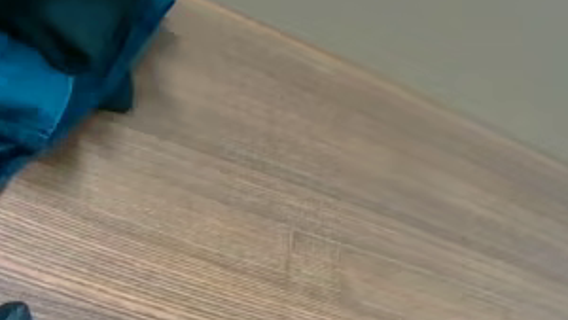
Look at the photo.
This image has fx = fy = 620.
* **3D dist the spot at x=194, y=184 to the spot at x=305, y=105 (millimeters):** 169
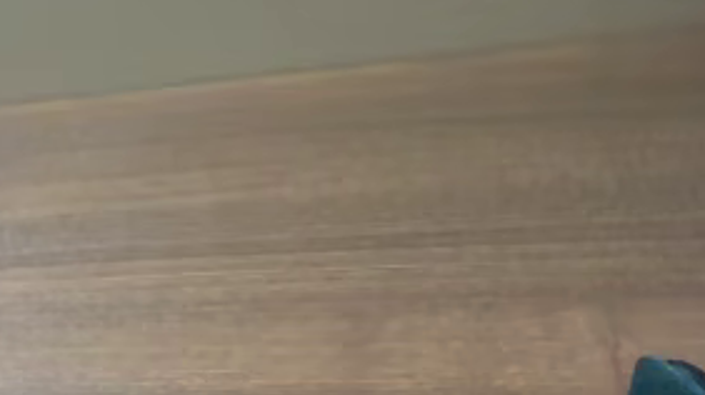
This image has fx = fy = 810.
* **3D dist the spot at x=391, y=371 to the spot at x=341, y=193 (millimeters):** 142
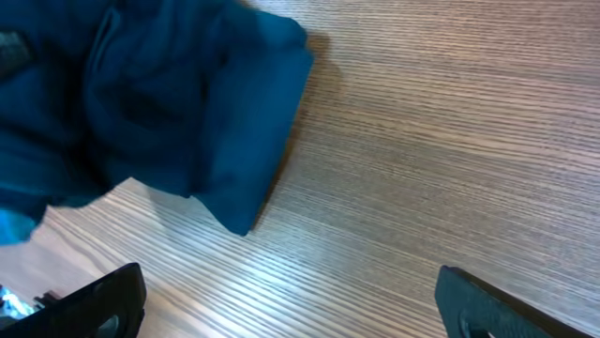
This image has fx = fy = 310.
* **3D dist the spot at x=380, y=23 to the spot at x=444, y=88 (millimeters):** 67
